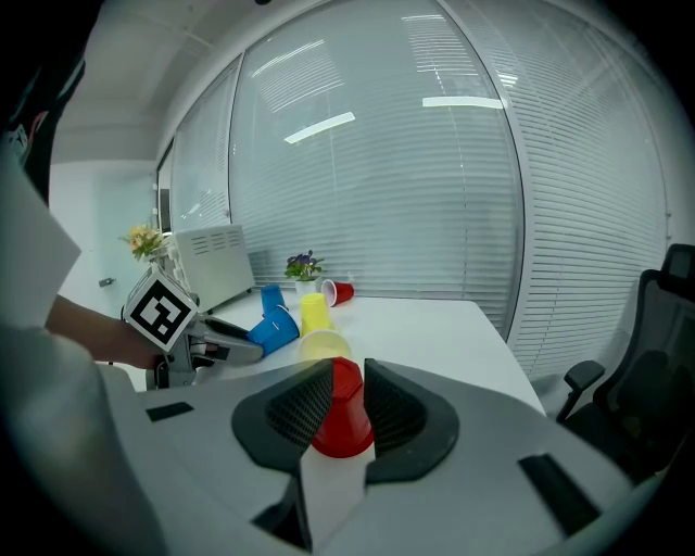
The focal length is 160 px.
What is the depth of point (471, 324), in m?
0.284
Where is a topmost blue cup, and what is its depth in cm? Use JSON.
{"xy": [272, 295], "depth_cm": 39.5}
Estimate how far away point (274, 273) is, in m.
0.645
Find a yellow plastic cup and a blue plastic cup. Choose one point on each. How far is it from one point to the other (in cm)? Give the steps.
Yellow plastic cup: at (312, 305), depth ≈ 29.0 cm
Blue plastic cup: at (278, 329), depth ≈ 26.0 cm
Offset in the image plane ≈ 6.6 cm
Depth offset = 29.0 - 26.0 = 3.0 cm
Straight-line distance = √(offset in the image plane² + depth offset²) = √(6.6² + 3.0²) = 7.2 cm
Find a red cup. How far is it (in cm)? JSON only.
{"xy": [337, 292], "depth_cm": 42.8}
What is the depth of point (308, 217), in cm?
53.0
